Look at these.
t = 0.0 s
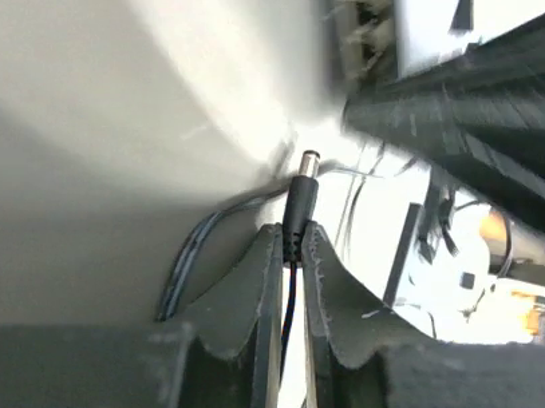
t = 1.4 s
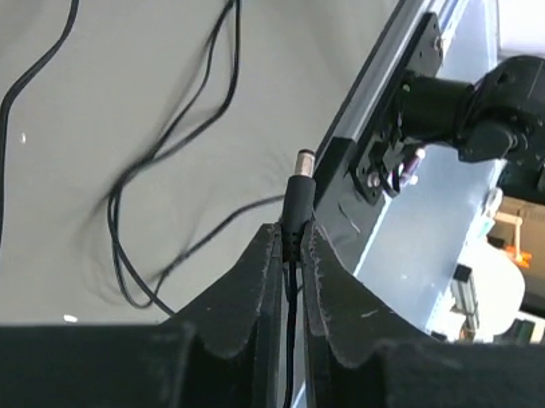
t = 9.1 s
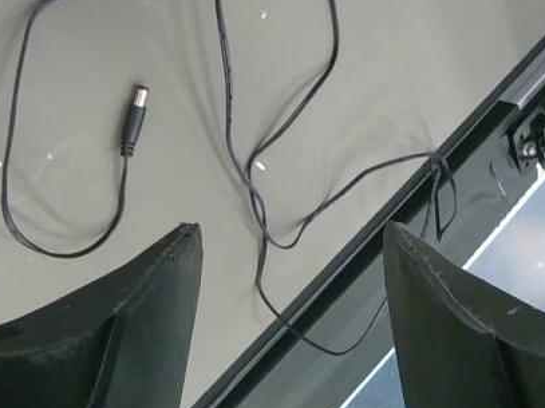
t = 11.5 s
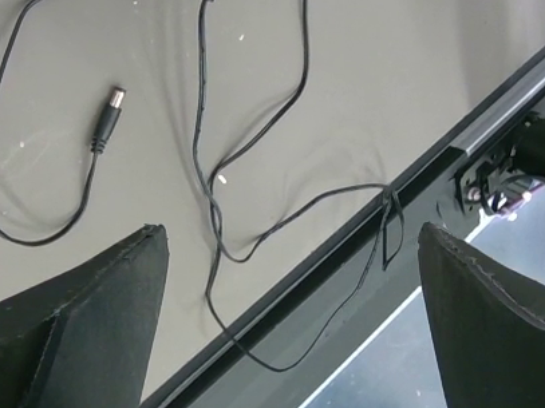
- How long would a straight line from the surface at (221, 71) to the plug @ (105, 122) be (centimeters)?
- 7.4 centimetres
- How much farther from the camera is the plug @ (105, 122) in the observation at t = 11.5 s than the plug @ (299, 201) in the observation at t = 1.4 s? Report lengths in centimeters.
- 12.0 centimetres
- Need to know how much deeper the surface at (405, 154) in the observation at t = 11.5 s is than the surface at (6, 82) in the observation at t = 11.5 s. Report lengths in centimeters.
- 21.0 centimetres
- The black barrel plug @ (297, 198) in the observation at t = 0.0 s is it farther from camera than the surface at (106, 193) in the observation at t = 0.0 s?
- yes
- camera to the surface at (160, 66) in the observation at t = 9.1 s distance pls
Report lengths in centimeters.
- 25.6 centimetres
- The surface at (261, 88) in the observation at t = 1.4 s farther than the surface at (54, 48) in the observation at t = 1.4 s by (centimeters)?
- 11.9 centimetres
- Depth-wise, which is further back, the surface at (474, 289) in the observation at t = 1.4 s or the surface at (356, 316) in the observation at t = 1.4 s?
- the surface at (474, 289) in the observation at t = 1.4 s
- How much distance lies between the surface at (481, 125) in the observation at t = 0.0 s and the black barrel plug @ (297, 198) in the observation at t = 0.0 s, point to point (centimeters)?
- 5.4 centimetres
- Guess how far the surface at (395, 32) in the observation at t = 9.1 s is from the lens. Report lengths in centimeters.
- 33.7 centimetres
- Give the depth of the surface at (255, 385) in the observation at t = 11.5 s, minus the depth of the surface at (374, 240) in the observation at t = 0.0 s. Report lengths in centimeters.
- 16.4 centimetres
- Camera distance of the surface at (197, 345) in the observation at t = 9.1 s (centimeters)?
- 36.0 centimetres
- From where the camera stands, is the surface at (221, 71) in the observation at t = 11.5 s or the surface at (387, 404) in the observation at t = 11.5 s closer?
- the surface at (221, 71) in the observation at t = 11.5 s
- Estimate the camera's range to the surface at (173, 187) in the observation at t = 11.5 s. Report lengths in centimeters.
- 31.7 centimetres
